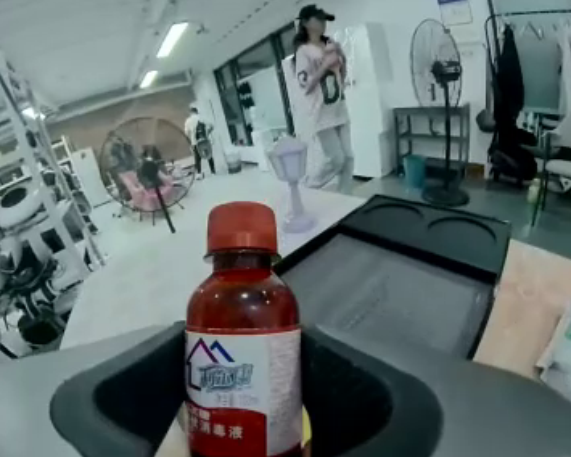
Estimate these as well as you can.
Q: Between pixel (410, 192) and pixel (312, 39), how far is it?
[A] 12.1 feet
[B] 1.2 feet
[C] 2.7 feet
[D] 5.7 feet
A: D
Q: Between pixel (119, 26) and pixel (312, 39), which is at greater depth?
[A] pixel (119, 26)
[B] pixel (312, 39)
A: A
Q: How far from the camera would you say pixel (63, 16) is?
[A] 4.6 feet
[B] 6.9 feet
A: A
Q: Depth order question: does pixel (230, 4) come after pixel (333, 65) going away from the camera?
[A] No
[B] Yes
A: B
Q: Pixel (410, 192) and pixel (254, 36): which is further from the camera?
[A] pixel (254, 36)
[B] pixel (410, 192)
A: A
Q: Tell me how far it is between pixel (63, 16) and pixel (254, 36).
[A] 49.9 feet
[B] 10.9 feet
[C] 23.4 feet
A: B
